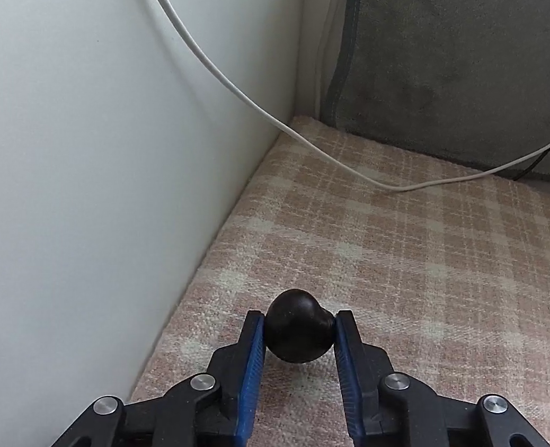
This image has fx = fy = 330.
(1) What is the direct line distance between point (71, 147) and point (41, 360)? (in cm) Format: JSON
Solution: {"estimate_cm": 5.5}
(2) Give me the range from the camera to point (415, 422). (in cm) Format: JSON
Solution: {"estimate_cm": 5.8}
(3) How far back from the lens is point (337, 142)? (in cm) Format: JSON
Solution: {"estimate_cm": 24.0}
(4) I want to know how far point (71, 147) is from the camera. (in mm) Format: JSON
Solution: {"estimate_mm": 68}
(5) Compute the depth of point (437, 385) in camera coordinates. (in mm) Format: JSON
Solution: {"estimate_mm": 116}
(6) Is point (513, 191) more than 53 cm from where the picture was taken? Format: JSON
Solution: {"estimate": false}
